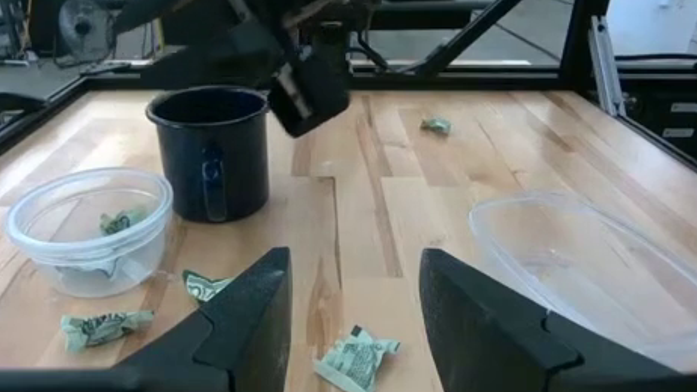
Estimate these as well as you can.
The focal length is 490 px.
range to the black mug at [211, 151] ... 38.2 cm
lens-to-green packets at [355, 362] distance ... 28.3 cm
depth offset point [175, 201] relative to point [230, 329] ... 34.7 cm
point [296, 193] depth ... 46.2 cm
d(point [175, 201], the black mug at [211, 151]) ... 6.6 cm
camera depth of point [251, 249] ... 38.5 cm
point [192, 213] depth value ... 41.1 cm
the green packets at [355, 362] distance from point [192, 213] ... 20.5 cm
